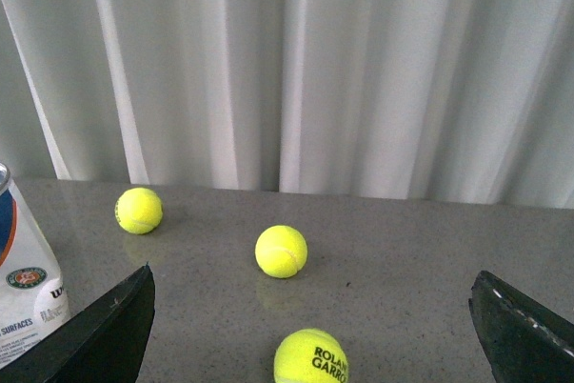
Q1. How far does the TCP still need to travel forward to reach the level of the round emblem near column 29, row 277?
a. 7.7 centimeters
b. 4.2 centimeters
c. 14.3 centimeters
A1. c.

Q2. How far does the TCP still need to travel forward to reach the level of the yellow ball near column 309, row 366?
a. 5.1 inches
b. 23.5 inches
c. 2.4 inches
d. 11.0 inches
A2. a.

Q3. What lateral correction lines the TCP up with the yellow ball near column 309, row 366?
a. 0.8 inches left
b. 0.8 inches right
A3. b.

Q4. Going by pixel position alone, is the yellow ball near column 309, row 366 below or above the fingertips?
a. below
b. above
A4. a.

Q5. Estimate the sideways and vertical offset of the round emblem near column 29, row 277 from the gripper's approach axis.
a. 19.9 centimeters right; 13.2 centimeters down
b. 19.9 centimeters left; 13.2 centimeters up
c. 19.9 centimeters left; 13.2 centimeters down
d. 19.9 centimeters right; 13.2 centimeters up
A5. c.

